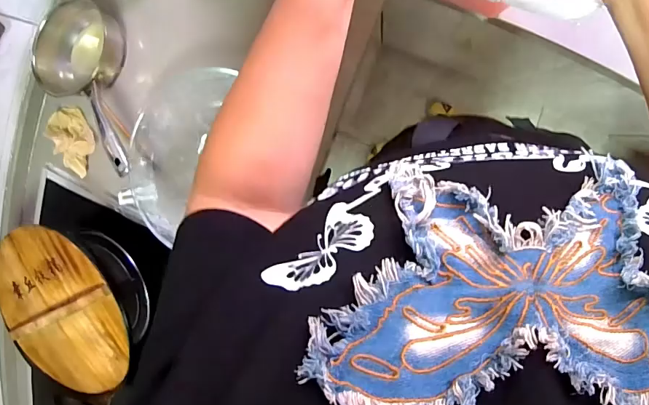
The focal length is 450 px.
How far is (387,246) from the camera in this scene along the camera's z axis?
0.213 metres

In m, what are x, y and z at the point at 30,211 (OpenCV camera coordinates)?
(-0.622, 0.033, 0.795)

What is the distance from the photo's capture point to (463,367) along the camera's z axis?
16.4 cm

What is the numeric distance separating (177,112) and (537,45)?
1.215 metres

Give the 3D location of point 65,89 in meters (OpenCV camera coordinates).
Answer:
(-0.435, -0.174, 0.635)

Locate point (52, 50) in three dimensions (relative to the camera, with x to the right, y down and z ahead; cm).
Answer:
(-50.6, -26.0, 67.3)

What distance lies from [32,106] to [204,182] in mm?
650

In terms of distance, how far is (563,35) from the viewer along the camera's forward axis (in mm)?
607

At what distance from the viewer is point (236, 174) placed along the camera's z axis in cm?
31.9

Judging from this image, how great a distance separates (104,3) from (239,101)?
1.938 ft

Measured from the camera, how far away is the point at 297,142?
0.328 metres

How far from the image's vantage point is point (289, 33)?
295 mm

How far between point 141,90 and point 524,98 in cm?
116.2

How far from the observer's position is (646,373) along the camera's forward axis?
0.443ft

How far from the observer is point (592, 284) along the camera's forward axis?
173 mm

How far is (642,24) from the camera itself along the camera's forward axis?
269mm
